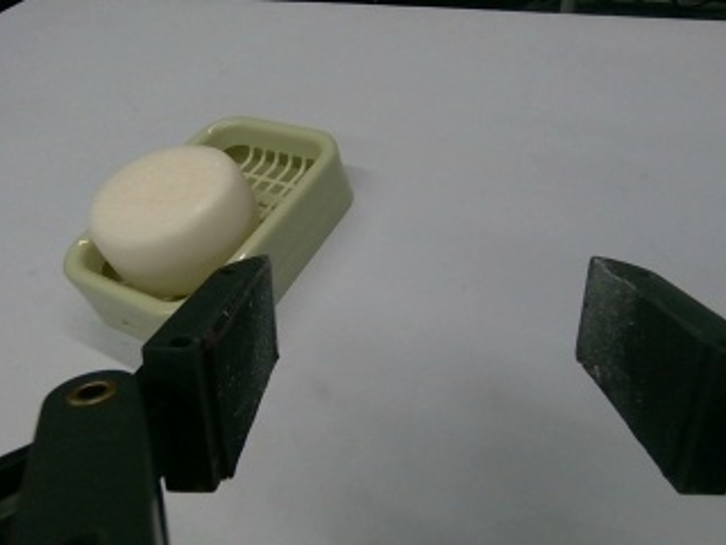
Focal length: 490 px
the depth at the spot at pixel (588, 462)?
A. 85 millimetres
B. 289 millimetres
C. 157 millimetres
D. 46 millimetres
C
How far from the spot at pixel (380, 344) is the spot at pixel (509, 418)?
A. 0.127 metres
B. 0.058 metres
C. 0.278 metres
B
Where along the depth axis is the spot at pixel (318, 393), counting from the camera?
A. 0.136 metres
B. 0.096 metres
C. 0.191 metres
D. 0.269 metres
C
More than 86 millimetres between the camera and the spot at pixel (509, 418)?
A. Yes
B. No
A
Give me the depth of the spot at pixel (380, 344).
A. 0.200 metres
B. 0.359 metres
A
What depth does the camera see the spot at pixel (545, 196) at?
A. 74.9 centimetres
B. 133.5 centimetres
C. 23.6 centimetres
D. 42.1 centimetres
C
